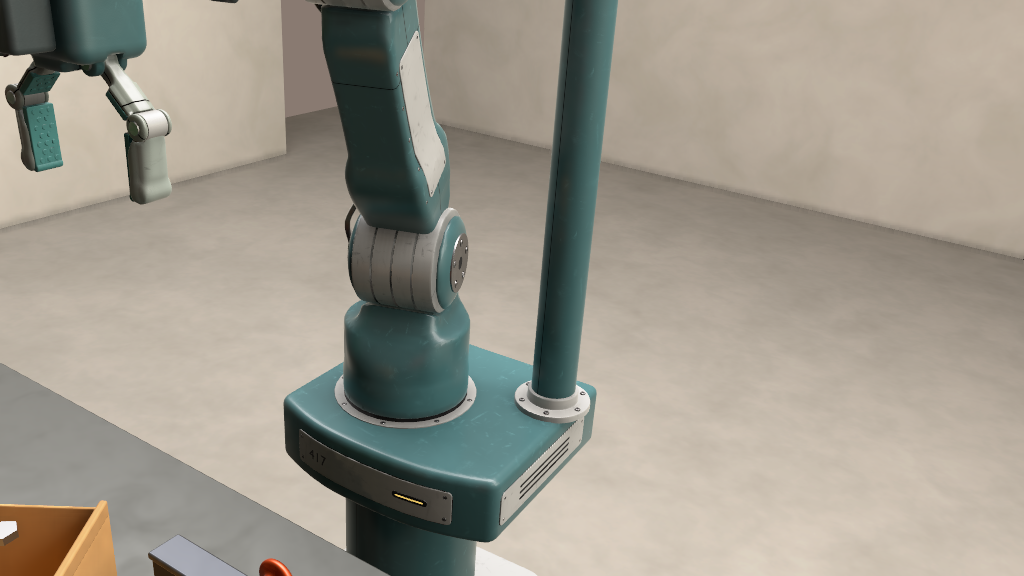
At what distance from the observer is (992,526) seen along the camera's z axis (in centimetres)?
226.9

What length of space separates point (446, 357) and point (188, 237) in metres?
2.962

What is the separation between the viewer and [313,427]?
0.995m

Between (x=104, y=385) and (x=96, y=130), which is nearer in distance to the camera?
(x=104, y=385)

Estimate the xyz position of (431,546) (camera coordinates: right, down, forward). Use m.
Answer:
(-0.097, 0.311, 1.087)

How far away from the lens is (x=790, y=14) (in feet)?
14.108

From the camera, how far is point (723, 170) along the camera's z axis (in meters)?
4.725

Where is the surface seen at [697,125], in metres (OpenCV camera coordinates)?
(0.972, -0.851, 4.726)

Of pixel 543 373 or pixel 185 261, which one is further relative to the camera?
pixel 185 261

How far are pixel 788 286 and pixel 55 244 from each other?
288.9cm

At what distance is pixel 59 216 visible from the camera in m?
3.783

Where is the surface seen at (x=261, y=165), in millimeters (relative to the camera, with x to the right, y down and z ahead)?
(-1282, -627, 4616)

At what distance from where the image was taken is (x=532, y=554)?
6.761ft

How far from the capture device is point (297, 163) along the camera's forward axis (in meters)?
4.689

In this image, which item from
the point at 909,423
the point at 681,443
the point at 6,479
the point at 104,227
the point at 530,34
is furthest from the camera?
the point at 530,34

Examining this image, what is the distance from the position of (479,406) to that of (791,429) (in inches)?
71.50

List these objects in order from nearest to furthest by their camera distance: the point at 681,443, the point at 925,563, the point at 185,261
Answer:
the point at 925,563
the point at 681,443
the point at 185,261

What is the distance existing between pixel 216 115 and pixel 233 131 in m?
0.137

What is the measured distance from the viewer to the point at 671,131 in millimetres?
4816

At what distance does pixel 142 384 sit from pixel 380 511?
188.9cm

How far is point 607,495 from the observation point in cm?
228.1

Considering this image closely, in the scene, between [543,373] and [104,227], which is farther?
[104,227]

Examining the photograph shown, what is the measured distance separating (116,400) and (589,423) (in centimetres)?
186.7
